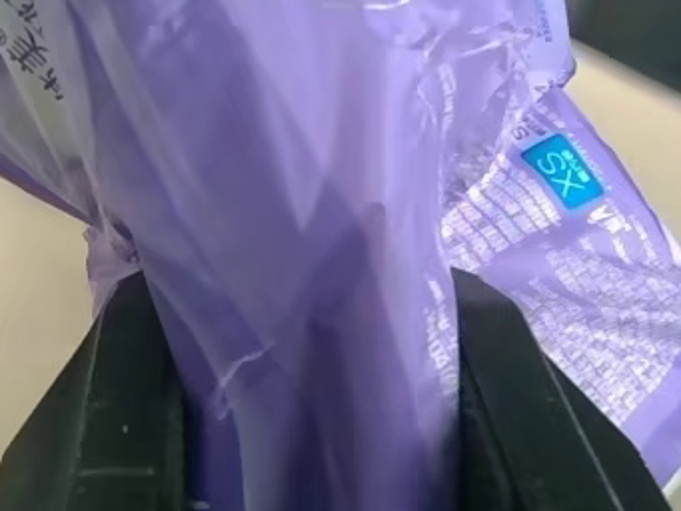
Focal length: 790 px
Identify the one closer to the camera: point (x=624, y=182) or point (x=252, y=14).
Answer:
That would be point (x=252, y=14).
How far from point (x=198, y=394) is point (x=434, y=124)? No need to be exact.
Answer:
About 31 mm, straight-line.
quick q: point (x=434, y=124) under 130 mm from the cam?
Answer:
Yes
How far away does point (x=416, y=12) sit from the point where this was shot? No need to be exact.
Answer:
I'd estimate 76 mm.
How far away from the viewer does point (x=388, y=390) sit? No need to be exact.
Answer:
62 mm from the camera.
